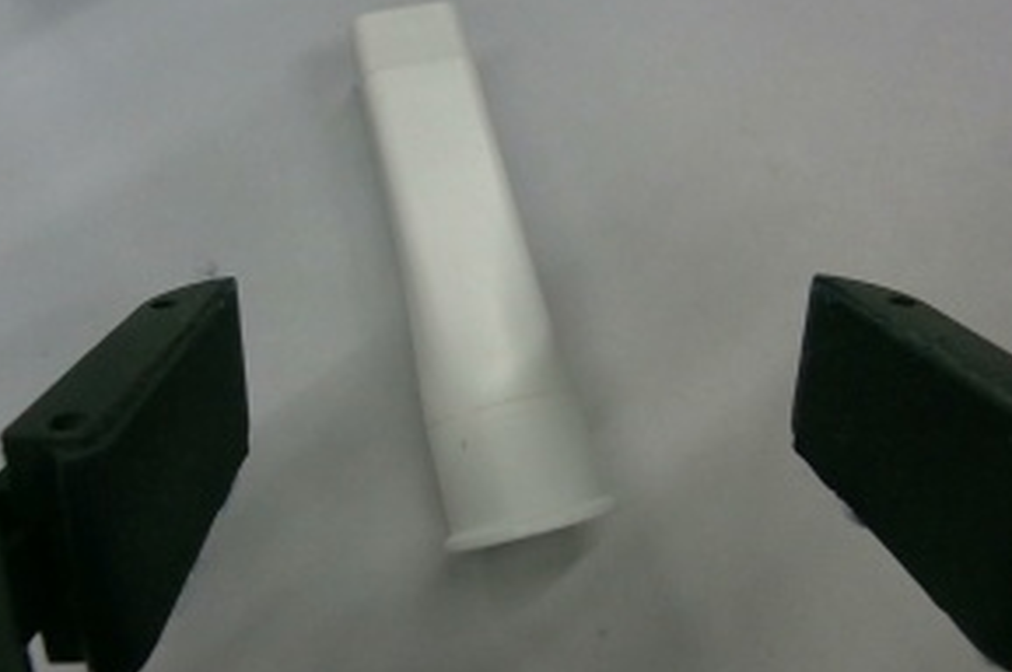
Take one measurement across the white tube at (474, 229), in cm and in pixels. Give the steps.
Physical size ≈ 8.8 cm
Endpoints: (434, 5), (531, 538)
Size in pixels = √((531 − 434)² + (538 − 5)²) = 542 px
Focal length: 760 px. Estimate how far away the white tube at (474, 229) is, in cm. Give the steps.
Distance = focal length × physical size ÷ size in pixels = 760 × 8.8 ÷ 542 = 12.3 cm
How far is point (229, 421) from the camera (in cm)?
9.1
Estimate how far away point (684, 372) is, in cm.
13.7
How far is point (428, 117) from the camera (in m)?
0.125
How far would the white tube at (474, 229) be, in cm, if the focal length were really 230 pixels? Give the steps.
Distance = focal length × physical size ÷ size in pixels = 230 × 8.8 ÷ 542 = 3.7 cm
